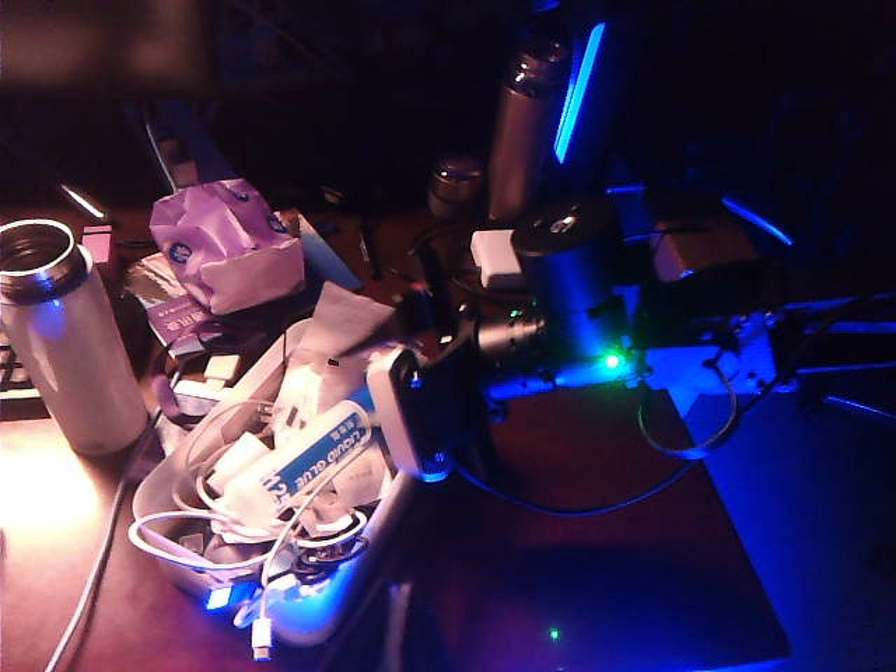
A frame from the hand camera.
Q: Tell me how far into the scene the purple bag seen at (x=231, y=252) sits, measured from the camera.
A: The distance from the camera to the purple bag seen at (x=231, y=252) is 59.6 cm.
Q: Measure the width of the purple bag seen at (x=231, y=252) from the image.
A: The breadth of the purple bag seen at (x=231, y=252) is about 12.2 cm.
